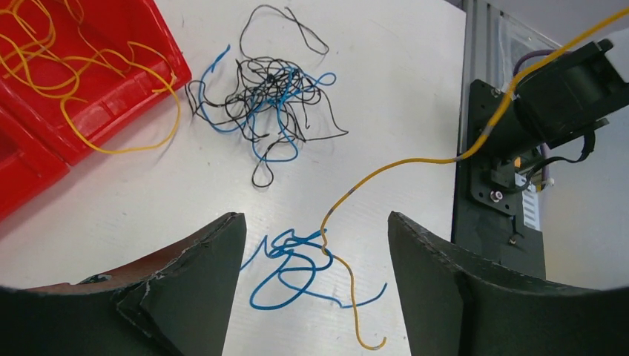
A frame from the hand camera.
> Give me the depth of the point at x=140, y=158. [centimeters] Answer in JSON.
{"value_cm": 26.8}
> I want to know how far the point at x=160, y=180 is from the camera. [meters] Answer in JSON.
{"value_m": 0.267}
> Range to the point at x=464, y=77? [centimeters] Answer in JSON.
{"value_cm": 46.2}
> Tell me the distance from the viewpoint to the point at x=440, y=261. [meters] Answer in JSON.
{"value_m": 0.087}
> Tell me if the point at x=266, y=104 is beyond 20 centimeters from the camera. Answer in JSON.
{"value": true}
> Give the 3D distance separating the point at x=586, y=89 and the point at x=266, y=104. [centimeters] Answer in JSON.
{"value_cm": 30.9}
